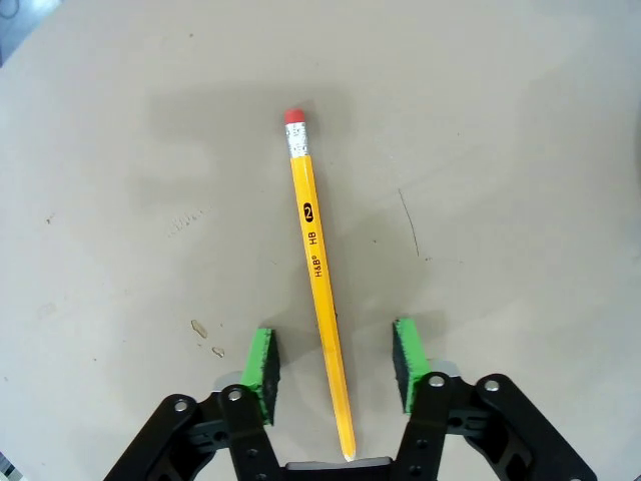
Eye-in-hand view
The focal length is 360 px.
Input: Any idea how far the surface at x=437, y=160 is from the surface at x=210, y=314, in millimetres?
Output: approximately 115 millimetres
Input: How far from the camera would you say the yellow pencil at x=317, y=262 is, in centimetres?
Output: approximately 14.1 centimetres
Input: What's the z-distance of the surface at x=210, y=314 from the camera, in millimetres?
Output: approximately 154 millimetres
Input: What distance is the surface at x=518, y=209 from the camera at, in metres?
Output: approximately 0.139 metres
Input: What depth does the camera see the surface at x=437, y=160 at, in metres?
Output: approximately 0.134 metres
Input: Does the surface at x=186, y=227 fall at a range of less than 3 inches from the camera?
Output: nope
